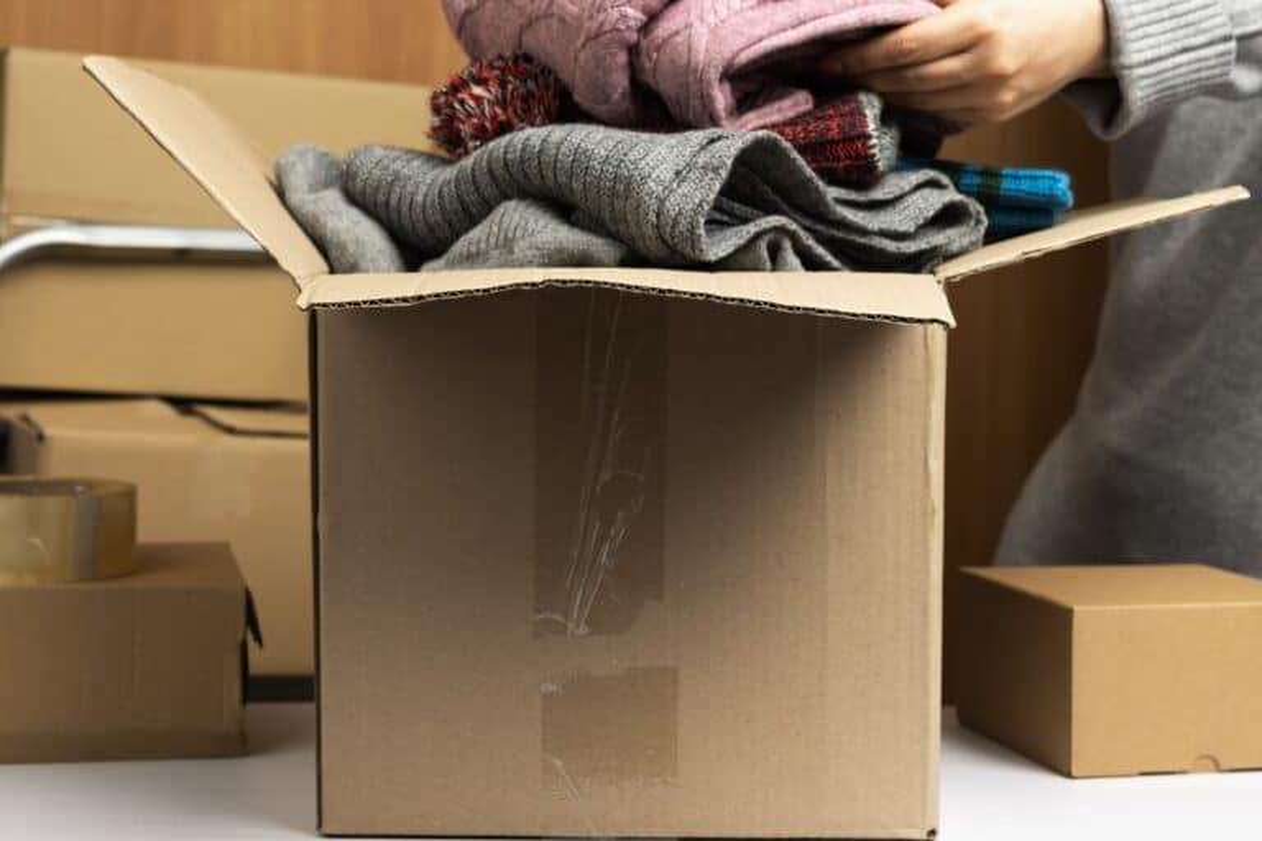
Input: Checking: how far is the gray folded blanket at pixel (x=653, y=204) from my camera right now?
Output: 1139 millimetres
